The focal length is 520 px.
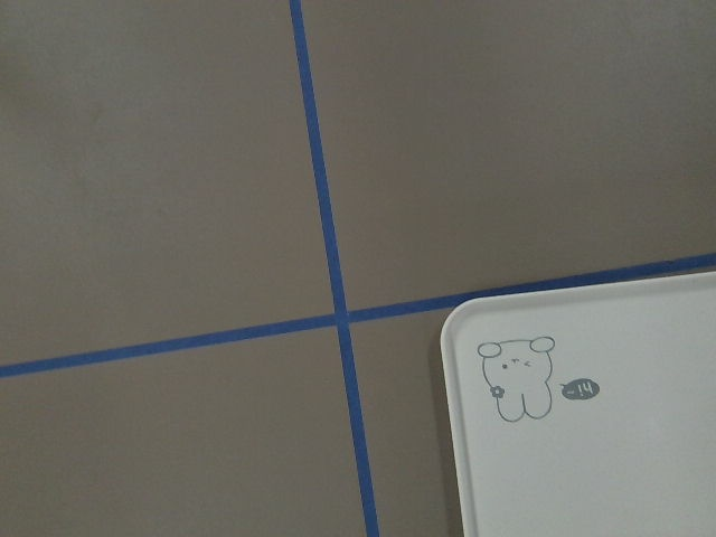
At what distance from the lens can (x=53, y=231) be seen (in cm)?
45.8

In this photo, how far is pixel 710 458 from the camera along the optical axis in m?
0.39

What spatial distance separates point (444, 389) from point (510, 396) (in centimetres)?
5.1

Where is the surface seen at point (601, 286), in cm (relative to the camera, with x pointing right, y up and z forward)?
(18.8, -1.2, 40.4)

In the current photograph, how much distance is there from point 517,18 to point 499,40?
26 millimetres

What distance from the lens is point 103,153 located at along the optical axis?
18.25 inches

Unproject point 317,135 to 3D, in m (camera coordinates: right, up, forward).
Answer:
(-0.036, 0.117, 0.450)

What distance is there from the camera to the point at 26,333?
1.469 ft

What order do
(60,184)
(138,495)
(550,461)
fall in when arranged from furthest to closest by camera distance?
(60,184)
(138,495)
(550,461)

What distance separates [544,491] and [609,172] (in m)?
0.26

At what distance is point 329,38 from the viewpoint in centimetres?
46.1

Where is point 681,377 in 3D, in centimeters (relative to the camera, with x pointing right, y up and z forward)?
(24.8, -8.1, 39.8)

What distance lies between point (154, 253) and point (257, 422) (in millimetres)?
169

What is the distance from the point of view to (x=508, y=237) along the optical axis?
1.394ft

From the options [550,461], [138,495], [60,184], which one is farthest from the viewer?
[60,184]

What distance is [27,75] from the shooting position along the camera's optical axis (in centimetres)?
48.1

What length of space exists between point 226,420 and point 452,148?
0.961 feet

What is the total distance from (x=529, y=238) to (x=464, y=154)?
0.289 feet

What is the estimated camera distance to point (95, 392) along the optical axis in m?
0.44

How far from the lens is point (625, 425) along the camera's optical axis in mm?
397

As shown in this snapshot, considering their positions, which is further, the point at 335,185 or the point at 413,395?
the point at 335,185

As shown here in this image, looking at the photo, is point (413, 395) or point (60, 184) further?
point (60, 184)

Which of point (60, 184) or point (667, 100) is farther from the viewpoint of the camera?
point (60, 184)
